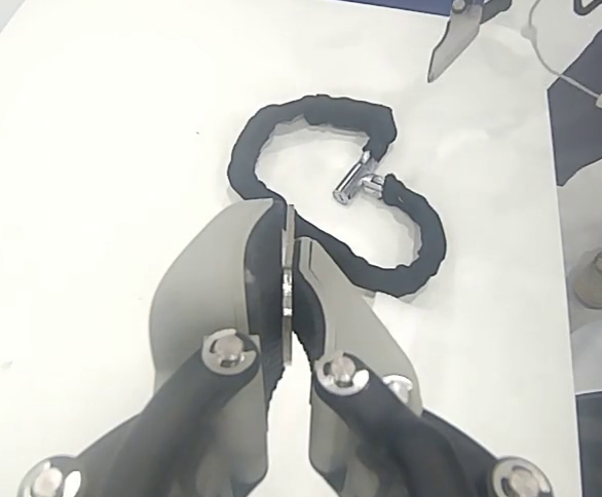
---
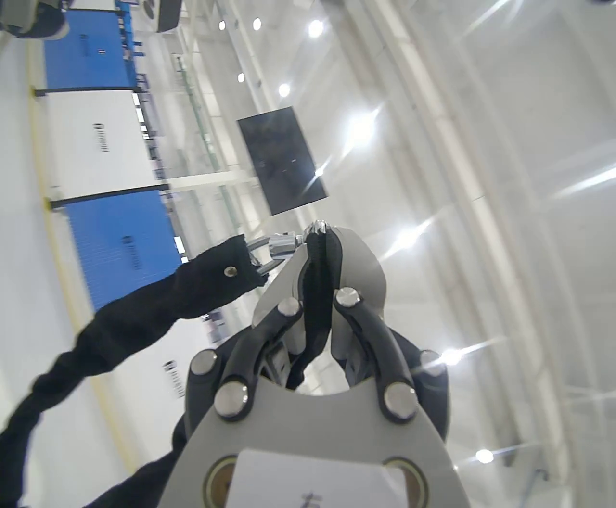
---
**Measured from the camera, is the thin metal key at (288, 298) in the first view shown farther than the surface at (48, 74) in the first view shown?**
No

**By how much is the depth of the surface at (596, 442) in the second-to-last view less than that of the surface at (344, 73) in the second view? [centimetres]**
283.5 cm

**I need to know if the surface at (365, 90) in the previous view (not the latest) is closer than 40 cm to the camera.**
No

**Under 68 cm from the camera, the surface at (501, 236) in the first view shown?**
Yes

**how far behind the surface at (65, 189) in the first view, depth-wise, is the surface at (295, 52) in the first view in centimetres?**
About 9.7 cm

